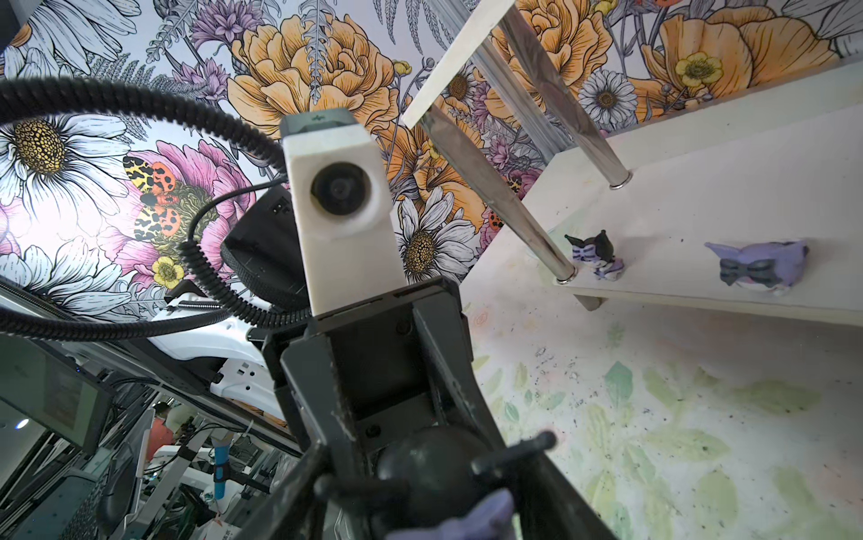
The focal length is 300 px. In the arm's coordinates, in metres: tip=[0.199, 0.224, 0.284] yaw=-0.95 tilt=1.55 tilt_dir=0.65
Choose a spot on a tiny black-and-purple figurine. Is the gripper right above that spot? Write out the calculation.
Tiny black-and-purple figurine: pixel (594, 250)
Spot straight below the gripper: below the picture
Offset right in the picture: about 0.105 m
Offset up in the picture: about 0.247 m
Picture right, in the arm's axes = (cos(yaw), sin(yaw)) = (cos(-0.95), sin(-0.95)) = (0.582, -0.813)
Picture up, in the arm's axes = (-sin(yaw), cos(yaw)) = (0.813, 0.582)
Move = offset right * picture right + offset up * picture up = 0.105 * (0.582, -0.813) + 0.247 * (0.813, 0.582) = (0.262, 0.058) m
Goal = tip + move = (0.199, 0.224) + (0.262, 0.058) = (0.461, 0.282) m
Length of the move = sqrt(0.262^2 + 0.058^2) = 0.268 m
Lined up (within 0.02 m)? 0.268 >= 0.02, so no
